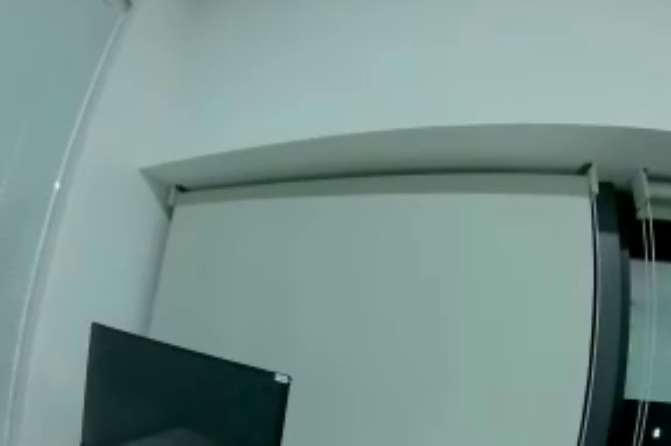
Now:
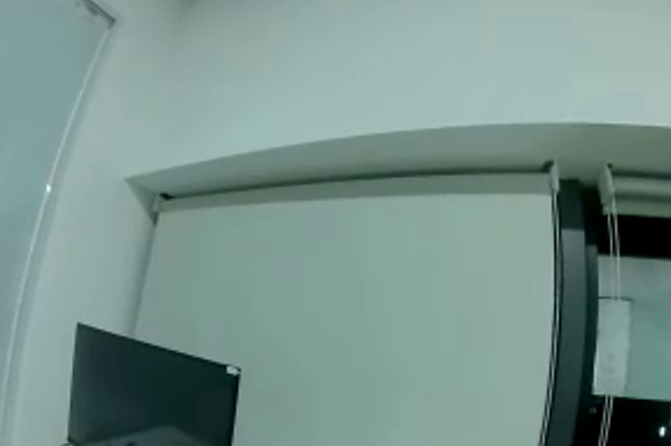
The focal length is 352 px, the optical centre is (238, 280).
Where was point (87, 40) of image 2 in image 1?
[102, 22]
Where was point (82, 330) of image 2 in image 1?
[98, 329]
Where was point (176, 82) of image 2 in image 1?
[194, 70]
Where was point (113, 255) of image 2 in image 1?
[126, 250]
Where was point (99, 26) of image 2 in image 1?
[114, 8]
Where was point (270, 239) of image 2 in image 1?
[297, 235]
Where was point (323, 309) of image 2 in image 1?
[356, 309]
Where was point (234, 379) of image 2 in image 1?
[283, 387]
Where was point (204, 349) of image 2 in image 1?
[229, 350]
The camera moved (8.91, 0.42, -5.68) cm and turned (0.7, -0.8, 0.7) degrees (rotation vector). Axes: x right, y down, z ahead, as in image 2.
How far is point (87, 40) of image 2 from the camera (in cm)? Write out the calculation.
Same point in image 1: (102, 22)
Lens distortion: too large to triangulate
Estimated depth ≈ 117.7 cm
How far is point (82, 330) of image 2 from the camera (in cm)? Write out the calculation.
Same point in image 1: (98, 329)
Lens distortion: too large to triangulate
Estimated depth ≈ 98.6 cm
